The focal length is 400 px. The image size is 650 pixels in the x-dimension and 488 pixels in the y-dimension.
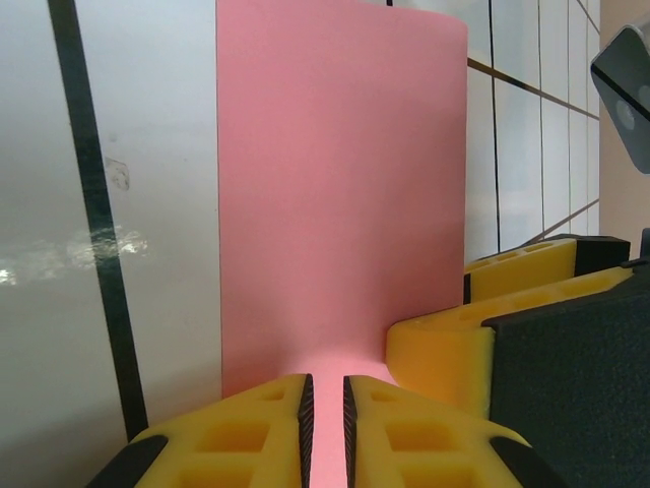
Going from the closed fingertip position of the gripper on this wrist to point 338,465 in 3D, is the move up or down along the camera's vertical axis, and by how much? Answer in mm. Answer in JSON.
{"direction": "down", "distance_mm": 30}

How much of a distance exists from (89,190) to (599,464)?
11.4 cm

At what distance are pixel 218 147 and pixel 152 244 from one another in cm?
2.5

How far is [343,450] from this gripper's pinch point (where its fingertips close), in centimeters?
3.6

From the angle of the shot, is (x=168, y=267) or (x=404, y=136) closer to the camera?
(x=168, y=267)

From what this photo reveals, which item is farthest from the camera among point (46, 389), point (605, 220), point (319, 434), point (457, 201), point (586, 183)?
point (605, 220)

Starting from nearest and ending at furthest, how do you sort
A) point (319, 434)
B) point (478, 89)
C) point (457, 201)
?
point (319, 434) → point (457, 201) → point (478, 89)

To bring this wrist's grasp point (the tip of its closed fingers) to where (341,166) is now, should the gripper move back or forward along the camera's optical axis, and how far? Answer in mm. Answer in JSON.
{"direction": "forward", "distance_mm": 18}

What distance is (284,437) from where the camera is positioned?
0.214 feet

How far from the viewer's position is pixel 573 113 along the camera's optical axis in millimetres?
372

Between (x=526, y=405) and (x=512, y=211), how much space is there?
0.17 m

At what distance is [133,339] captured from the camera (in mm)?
71

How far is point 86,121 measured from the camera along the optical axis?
2.55 inches

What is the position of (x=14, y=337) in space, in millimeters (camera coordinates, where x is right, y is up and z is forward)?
(-45, -13, 58)

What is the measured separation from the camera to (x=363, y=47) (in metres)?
0.12

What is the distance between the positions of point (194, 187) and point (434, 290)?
90 mm

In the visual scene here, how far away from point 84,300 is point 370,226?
0.256 ft

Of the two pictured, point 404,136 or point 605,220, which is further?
point 605,220

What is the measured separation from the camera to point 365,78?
0.12 metres

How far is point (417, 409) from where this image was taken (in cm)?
7.3

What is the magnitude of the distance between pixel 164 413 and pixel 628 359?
93 mm

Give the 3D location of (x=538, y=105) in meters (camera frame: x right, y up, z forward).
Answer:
(0.150, 0.098, 0.277)

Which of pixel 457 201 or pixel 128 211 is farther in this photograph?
pixel 457 201

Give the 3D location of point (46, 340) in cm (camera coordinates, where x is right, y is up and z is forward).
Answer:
(-4.3, -1.4, 6.1)

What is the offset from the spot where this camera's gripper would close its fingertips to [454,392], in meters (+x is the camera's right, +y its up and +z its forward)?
(0.030, -0.001, 0.002)

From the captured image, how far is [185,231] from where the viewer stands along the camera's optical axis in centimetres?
7.8

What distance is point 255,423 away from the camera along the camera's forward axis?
7.1 centimetres
